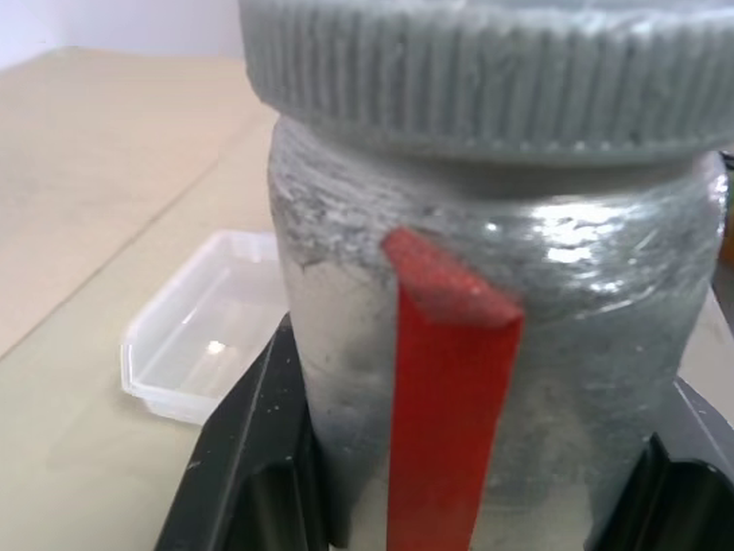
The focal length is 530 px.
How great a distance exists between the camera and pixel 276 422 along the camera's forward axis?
63 mm

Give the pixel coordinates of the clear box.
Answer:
[209, 321]

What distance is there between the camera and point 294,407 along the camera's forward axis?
0.065 m

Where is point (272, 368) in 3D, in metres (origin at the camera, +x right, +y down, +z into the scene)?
(-0.012, 0.012, 0.071)

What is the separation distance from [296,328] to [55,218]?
1.313ft

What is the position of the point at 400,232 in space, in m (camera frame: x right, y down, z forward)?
(0.004, -0.004, 0.056)

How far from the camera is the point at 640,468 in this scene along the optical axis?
0.060 metres

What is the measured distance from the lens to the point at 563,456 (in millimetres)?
55

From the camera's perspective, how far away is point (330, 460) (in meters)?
0.063

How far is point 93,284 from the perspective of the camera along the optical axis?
13.10 inches

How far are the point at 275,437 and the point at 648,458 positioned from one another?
0.043m

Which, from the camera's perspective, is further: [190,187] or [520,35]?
[190,187]

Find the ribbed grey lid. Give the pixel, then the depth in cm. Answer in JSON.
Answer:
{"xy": [525, 58], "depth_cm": 4.5}

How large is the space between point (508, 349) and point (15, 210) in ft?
1.459

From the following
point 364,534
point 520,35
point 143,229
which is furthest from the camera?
point 143,229

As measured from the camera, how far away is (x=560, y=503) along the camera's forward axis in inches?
2.29

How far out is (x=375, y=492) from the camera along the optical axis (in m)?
0.060

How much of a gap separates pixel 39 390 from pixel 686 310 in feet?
0.959

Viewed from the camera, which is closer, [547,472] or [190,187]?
[547,472]

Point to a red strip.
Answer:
[447, 429]
